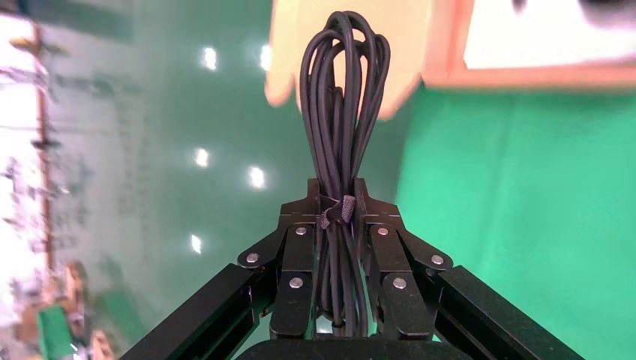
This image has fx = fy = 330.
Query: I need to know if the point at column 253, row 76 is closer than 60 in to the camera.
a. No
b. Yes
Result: b
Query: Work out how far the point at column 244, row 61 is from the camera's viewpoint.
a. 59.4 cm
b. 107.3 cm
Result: a
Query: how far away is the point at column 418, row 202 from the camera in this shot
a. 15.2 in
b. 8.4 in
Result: a
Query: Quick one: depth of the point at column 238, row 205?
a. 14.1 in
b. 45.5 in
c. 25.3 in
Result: c
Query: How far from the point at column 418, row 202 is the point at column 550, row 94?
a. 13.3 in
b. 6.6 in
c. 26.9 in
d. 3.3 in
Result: b
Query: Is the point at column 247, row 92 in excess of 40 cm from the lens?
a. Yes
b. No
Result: a
